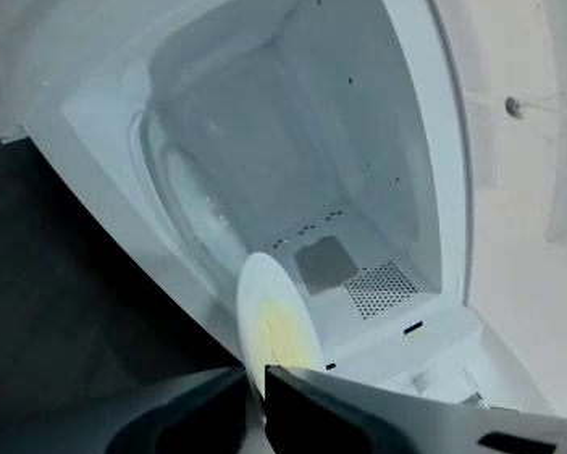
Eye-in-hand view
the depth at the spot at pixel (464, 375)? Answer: 9.2 inches.
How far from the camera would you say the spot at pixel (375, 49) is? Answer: 5.8 inches.
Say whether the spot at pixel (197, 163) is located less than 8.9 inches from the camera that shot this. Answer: No.
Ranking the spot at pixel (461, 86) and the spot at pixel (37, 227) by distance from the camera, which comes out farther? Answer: The spot at pixel (461, 86).
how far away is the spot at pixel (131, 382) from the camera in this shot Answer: 4.5 inches.
